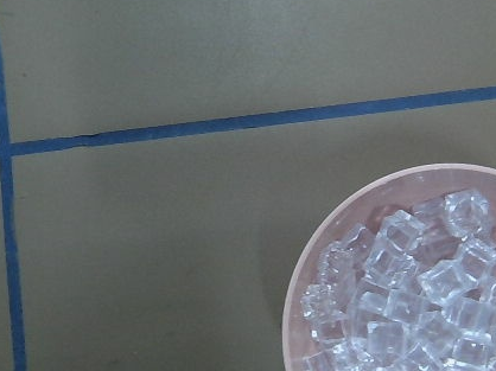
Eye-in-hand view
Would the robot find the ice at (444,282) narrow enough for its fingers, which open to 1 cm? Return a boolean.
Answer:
false
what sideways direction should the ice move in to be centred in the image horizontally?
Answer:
left
